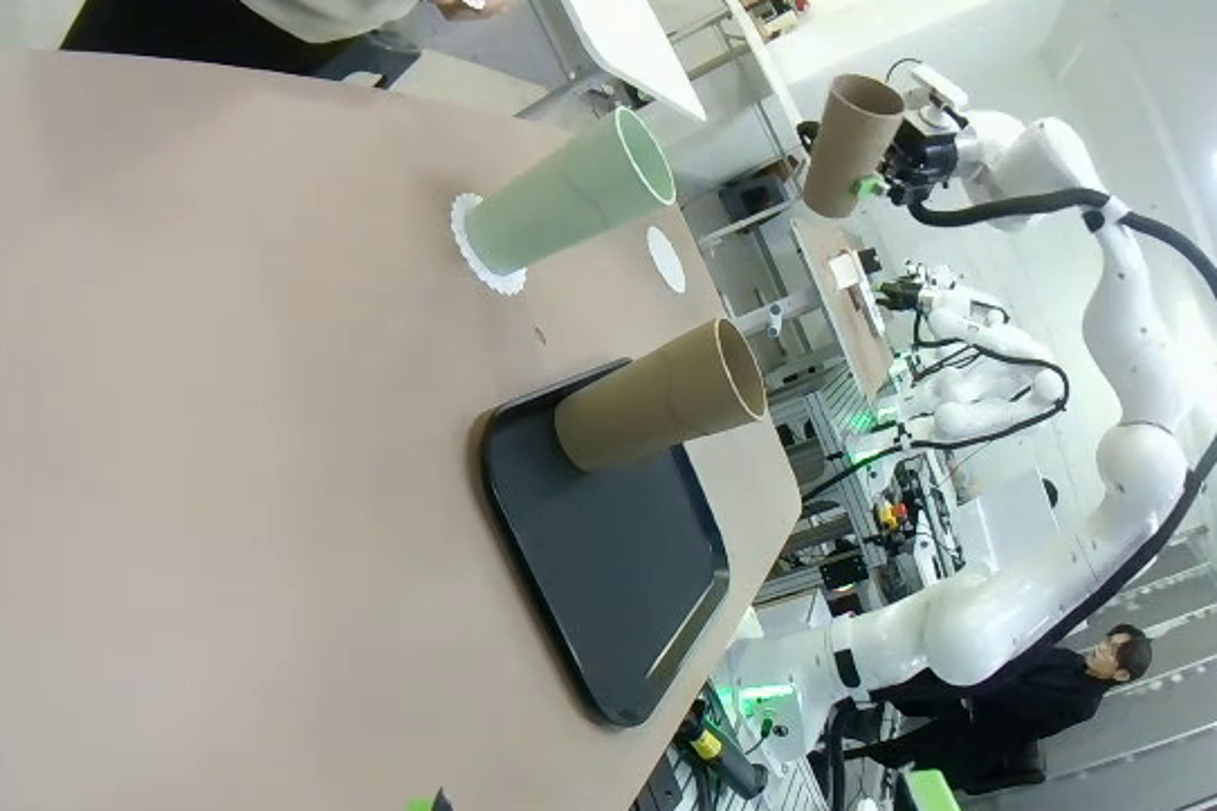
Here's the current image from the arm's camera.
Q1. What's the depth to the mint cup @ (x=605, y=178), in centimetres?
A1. That's 57.8 centimetres.

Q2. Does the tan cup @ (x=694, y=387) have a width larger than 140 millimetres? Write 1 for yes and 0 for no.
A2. 0

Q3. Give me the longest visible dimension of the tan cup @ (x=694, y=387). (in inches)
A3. Somewhere around 6.7 inches.

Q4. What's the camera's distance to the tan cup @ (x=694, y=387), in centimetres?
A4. Maybe 59.3 centimetres.

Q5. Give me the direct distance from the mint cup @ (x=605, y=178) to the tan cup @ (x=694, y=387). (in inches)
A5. About 6.8 inches, straight-line.

